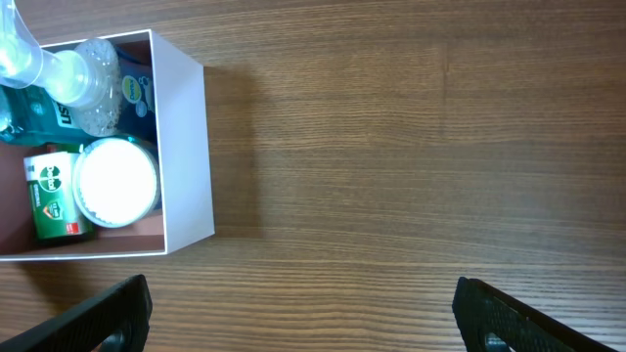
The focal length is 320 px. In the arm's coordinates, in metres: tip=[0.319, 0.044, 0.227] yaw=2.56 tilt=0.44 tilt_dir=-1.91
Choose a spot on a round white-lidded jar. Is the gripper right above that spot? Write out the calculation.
Round white-lidded jar: pixel (115, 186)
Where the gripper would land: (337, 208)
Gap right in the picture ≈ -0.196 m
Gap up in the picture ≈ 0.024 m
Picture right, in the arm's axes = (cos(yaw), sin(yaw)) = (cos(2.56), sin(2.56)) = (-0.836, 0.549)
Picture up, in the arm's axes = (-sin(yaw), cos(yaw)) = (-0.549, -0.836)
Move = gap right · picture right + gap up · picture up = -0.196 · (-0.836, 0.549) + 0.024 · (-0.549, -0.836) = (0.151, -0.128) m
New position = tip + move = (0.319, 0.044) + (0.151, -0.128) = (0.470, -0.084) m
Length of the move = √(0.151² + (-0.128)²) = 0.198 m
Lined up (within 0.02 m)? 0.198 ≥ 0.02, so no
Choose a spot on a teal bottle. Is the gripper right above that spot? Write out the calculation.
Teal bottle: pixel (37, 122)
Where the gripper would land: (337, 208)
Gap right in the picture ≈ -0.238 m
Gap up in the picture ≈ 0.076 m
Picture right, in the arm's axes = (cos(yaw), sin(yaw)) = (cos(2.56), sin(2.56)) = (-0.836, 0.549)
Picture up, in the arm's axes = (-sin(yaw), cos(yaw)) = (-0.549, -0.836)
Move = gap right · picture right + gap up · picture up = -0.238 · (-0.836, 0.549) + 0.076 · (-0.549, -0.836) = (0.157, -0.194) m
New position = tip + move = (0.319, 0.044) + (0.157, -0.194) = (0.476, -0.150) m
Length of the move = √(0.157² + (-0.194)²) = 0.250 m
Lined up (within 0.02 m)? 0.250 ≥ 0.02, so no
